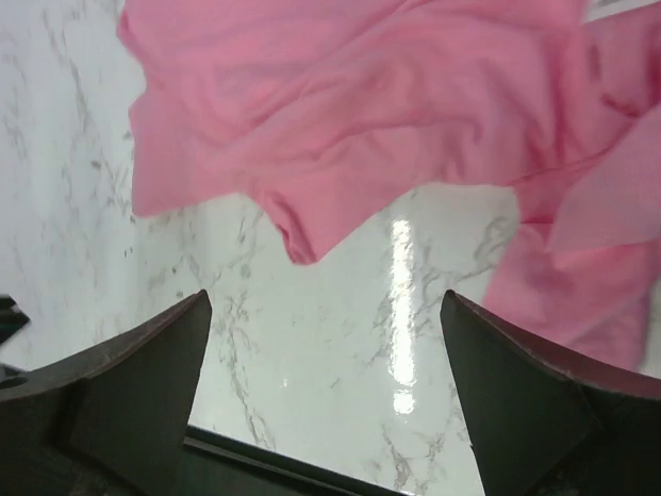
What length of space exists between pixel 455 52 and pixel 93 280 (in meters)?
0.47

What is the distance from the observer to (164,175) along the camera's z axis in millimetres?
427

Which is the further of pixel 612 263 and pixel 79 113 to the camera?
pixel 79 113

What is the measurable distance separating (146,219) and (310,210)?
207mm

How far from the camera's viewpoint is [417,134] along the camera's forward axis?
0.977ft

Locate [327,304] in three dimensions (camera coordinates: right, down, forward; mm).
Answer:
(-3, 47, 346)

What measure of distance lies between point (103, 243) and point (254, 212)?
0.23 m

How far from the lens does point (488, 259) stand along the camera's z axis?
28.3 centimetres

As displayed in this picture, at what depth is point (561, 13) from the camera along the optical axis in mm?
251

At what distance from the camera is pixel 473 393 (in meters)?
0.12

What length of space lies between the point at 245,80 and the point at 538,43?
0.23 metres

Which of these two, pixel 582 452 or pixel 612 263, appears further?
pixel 612 263

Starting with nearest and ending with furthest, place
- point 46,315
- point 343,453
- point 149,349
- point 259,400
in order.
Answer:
point 149,349 < point 343,453 < point 259,400 < point 46,315

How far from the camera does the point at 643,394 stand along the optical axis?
61 millimetres

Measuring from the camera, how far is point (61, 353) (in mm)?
546

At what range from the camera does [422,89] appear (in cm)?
29.5

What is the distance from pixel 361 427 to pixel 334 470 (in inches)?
2.04

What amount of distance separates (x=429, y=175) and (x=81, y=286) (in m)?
0.45

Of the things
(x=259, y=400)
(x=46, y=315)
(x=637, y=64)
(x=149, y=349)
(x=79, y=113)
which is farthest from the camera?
(x=46, y=315)

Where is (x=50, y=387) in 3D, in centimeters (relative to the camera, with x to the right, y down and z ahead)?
(-4.8, 2.4, 7.0)

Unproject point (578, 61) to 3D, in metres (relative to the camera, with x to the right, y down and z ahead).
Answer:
(0.150, -0.113, 0.249)

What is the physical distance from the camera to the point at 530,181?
0.875 feet

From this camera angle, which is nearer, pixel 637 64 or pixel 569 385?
pixel 569 385
